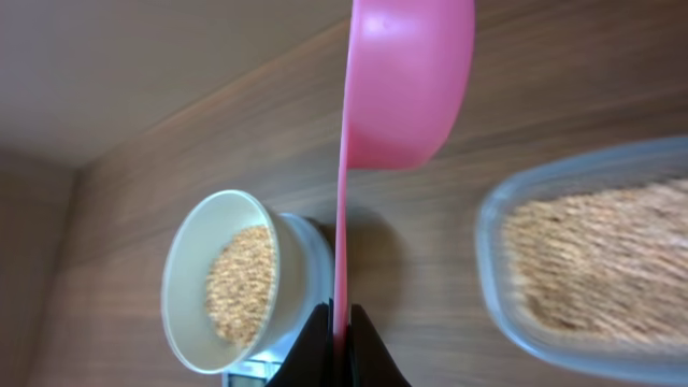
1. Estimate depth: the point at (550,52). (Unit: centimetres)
The point at (550,52) sits about 30.3 cm away.
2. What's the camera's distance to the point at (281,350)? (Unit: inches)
Roughly 14.1 in.
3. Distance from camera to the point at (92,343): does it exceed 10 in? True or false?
True.
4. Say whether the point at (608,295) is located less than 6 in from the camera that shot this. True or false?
False.
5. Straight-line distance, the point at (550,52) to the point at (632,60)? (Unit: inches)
About 2.3 in, straight-line.
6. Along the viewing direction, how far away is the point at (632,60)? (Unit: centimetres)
The camera is 26.7 cm from the point at (632,60).
